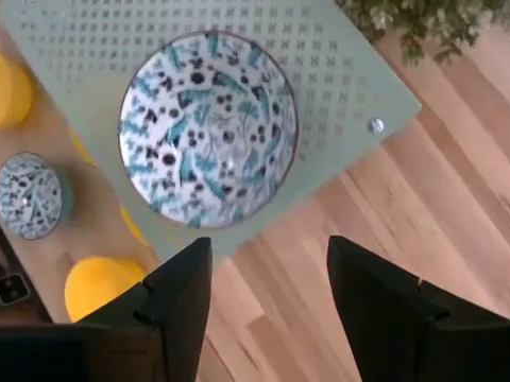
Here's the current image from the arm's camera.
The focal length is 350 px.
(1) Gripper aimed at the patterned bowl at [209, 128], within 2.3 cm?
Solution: nope
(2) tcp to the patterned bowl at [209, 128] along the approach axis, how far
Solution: 15.7 cm
